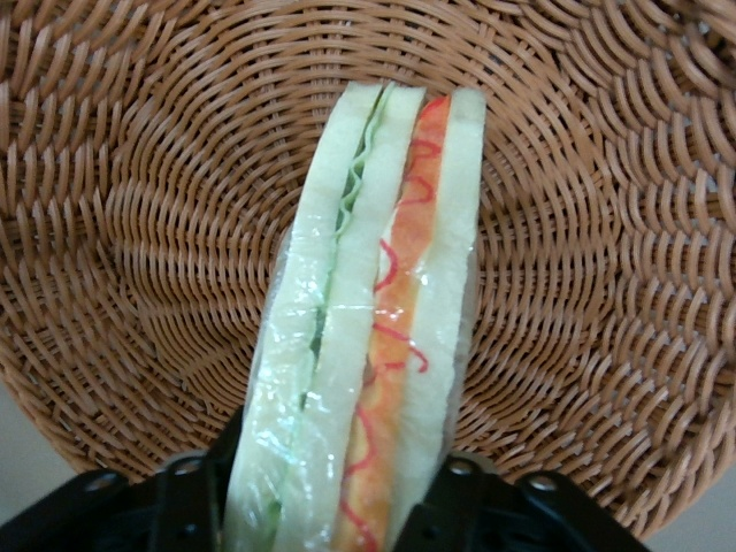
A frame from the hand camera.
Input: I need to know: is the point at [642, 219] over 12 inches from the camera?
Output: No.
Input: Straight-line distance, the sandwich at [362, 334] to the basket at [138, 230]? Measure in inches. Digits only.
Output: 5.6
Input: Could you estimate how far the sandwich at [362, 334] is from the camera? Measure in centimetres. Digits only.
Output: 10.8
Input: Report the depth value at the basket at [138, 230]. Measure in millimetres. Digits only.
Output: 199
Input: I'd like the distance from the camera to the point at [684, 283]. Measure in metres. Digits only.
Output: 0.151
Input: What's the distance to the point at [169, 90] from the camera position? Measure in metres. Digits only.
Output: 0.174
